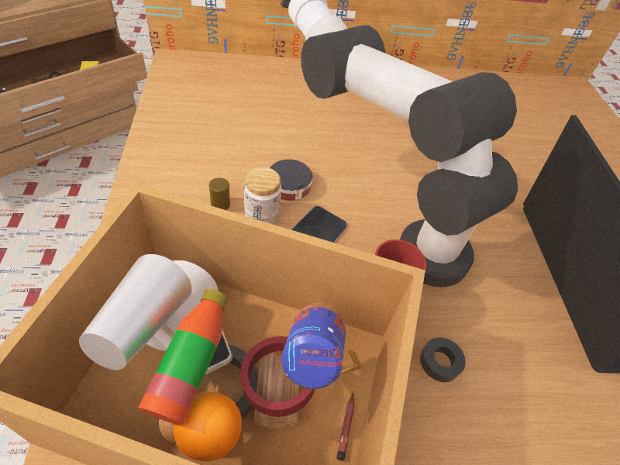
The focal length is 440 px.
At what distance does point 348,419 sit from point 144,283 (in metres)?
0.317

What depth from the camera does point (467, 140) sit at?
0.573m

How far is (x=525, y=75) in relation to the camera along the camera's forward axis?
4.083 feet

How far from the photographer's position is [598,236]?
665mm

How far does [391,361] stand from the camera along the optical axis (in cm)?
52.0

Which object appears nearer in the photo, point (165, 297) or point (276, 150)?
point (165, 297)

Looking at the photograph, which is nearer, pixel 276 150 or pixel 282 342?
pixel 282 342

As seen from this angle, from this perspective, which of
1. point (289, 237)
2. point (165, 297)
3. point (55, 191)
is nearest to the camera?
point (165, 297)

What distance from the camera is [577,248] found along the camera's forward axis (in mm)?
716

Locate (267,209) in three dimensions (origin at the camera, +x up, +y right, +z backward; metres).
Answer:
(0.039, -0.072, -0.757)

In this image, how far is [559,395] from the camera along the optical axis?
0.651 meters

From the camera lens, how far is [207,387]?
60.2 centimetres

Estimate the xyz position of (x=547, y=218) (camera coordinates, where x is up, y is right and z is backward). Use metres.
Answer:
(0.024, 0.429, -0.803)

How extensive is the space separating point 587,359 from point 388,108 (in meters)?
0.497

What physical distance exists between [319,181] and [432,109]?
33.6 centimetres

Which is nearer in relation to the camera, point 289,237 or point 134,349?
point 134,349

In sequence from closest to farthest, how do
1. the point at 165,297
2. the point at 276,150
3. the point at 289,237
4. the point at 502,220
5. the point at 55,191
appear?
the point at 165,297, the point at 289,237, the point at 502,220, the point at 276,150, the point at 55,191

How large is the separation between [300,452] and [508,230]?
56.5 centimetres

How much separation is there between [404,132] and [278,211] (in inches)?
15.96

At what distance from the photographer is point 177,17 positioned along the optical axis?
1080 millimetres

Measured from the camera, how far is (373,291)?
59.9cm

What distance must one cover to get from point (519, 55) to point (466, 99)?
0.806 metres

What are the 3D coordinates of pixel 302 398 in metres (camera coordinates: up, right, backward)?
(-0.196, -0.009, -0.523)
